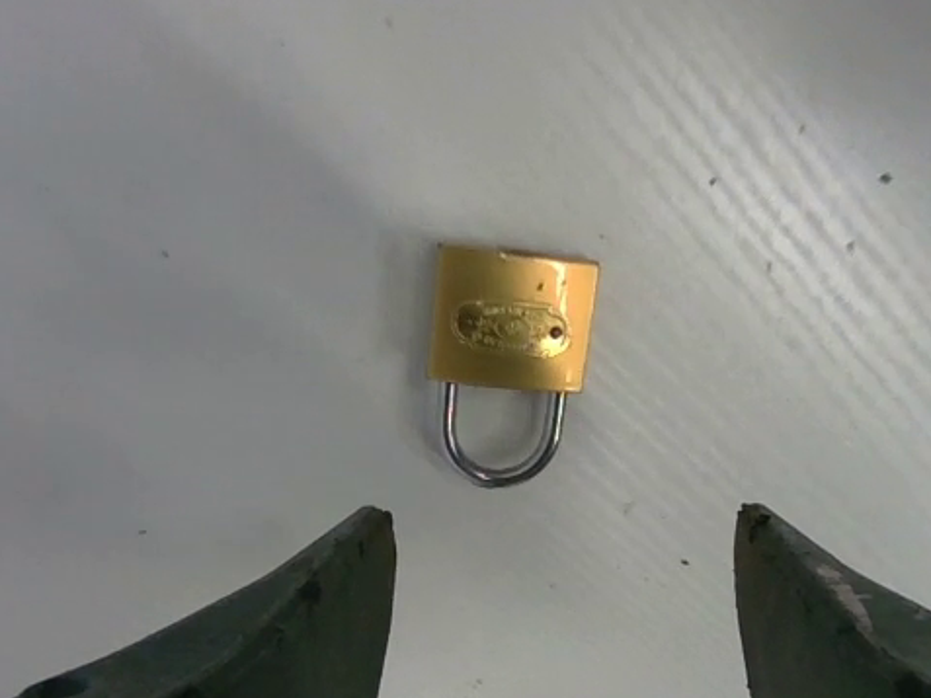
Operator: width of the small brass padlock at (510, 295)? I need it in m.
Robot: approximately 0.04 m
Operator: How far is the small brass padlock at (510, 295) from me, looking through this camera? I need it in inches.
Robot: approximately 8 in
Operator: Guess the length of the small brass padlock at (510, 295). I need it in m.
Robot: approximately 0.06 m
